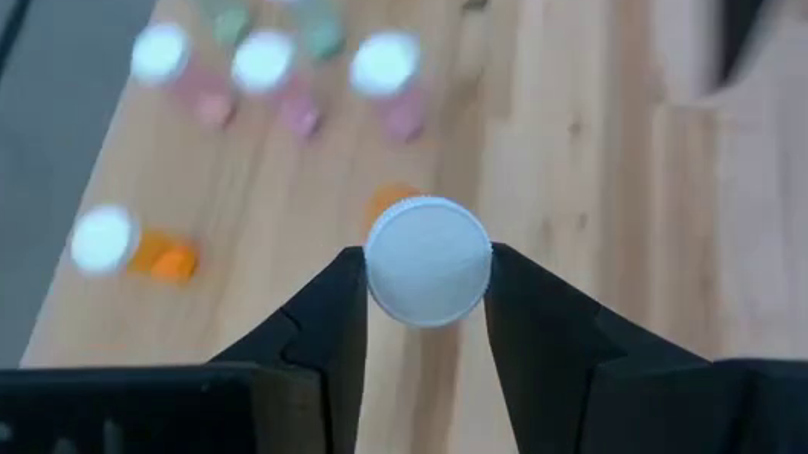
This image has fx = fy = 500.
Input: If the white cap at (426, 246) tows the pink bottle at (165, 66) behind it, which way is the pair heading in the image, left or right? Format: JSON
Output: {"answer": "right"}
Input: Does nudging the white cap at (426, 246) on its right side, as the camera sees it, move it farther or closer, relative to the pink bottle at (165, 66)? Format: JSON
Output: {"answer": "closer"}
